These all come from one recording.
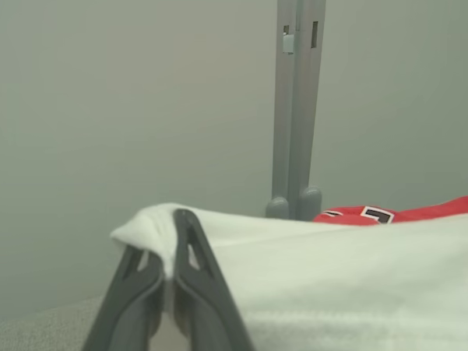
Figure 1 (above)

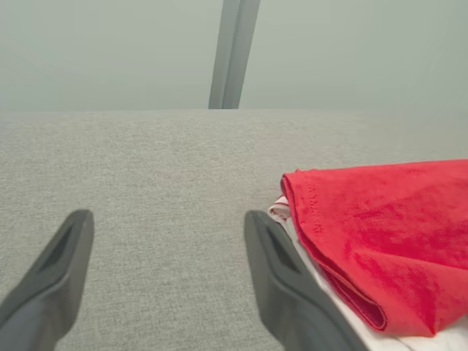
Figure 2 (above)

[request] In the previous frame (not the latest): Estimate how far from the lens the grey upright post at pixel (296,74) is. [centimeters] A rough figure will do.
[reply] 58 cm.
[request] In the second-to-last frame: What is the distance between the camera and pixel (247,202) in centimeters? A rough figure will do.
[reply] 63 cm.
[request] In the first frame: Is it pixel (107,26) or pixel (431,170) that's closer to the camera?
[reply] Pixel (107,26).
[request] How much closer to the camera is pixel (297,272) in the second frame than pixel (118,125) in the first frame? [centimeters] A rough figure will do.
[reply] 41 cm.
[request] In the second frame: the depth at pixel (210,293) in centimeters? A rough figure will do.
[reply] 22 cm.
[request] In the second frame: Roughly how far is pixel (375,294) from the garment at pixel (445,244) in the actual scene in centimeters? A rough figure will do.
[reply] 6 cm.
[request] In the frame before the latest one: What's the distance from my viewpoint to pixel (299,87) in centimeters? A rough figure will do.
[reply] 59 cm.
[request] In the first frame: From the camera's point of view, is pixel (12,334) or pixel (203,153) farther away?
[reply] Pixel (203,153).
